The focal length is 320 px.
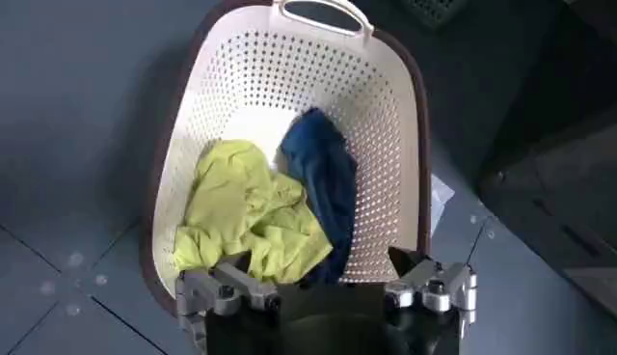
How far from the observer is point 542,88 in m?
0.86

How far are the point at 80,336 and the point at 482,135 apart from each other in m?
0.86

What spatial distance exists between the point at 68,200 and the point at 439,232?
0.66 meters

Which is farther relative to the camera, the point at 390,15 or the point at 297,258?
the point at 390,15

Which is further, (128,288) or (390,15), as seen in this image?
(390,15)

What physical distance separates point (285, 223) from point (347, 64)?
0.863 ft

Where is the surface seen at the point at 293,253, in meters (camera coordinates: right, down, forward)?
(-0.021, 0.096, 0.426)

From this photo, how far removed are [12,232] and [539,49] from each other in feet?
4.20

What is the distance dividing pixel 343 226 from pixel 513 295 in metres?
0.40

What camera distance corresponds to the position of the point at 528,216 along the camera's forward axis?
2.023ft

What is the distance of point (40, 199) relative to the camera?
19.15 inches

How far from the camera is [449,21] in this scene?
85.8 cm

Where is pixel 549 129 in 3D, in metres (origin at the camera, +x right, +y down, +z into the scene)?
(0.618, -0.134, 0.814)

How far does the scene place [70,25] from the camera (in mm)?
592

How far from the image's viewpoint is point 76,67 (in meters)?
0.57

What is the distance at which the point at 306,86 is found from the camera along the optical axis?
1.852 ft

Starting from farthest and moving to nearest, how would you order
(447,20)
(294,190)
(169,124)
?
(447,20)
(294,190)
(169,124)

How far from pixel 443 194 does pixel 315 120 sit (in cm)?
31.2

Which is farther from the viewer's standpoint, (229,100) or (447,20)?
(447,20)

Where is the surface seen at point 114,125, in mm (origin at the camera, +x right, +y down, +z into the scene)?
(-340, -97, 551)

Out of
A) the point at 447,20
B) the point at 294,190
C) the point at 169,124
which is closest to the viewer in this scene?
the point at 169,124

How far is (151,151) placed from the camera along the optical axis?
1.810ft

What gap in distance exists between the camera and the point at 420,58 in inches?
30.91
